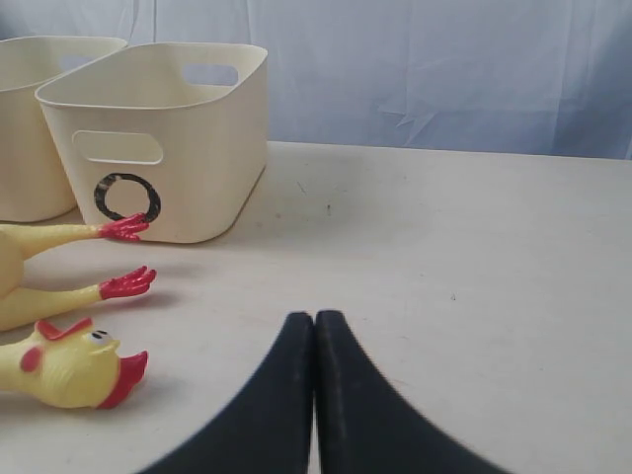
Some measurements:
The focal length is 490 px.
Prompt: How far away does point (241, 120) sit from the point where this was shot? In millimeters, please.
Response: Roughly 475 millimeters.

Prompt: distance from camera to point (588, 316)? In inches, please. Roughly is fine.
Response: Roughly 15 inches.

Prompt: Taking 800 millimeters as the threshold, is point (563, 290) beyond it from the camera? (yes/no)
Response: No.

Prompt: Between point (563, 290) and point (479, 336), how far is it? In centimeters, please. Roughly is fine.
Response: Roughly 10 centimeters.

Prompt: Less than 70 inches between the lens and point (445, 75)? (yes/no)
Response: Yes.

